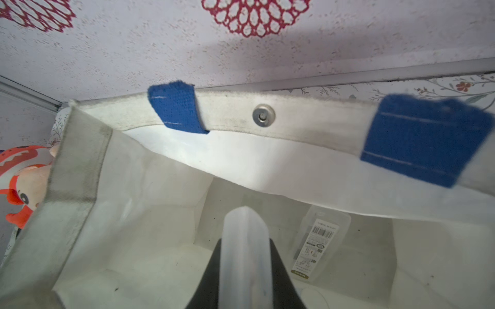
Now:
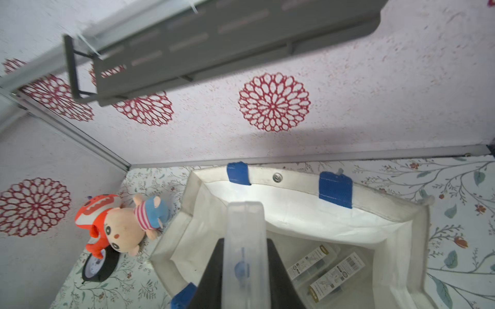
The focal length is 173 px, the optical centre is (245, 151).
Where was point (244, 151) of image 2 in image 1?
[213, 74]
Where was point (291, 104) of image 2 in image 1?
out of view
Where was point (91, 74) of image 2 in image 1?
out of view
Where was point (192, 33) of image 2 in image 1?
out of view
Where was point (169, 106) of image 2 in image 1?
out of view
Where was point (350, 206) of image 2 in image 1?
[451, 183]
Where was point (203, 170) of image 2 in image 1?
[99, 105]
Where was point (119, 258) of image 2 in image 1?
hidden
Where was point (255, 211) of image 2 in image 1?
moved
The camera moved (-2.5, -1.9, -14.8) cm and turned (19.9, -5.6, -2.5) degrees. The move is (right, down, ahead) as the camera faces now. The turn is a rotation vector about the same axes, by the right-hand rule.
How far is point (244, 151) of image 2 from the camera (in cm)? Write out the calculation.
Match in image 1: (213, 74)
Lens distortion: small, but non-square pixels can throw off triangulation
Depth: about 57.7 cm
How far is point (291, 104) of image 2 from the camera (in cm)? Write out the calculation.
Match in image 1: out of view, so can't triangulate
Depth: about 40.6 cm
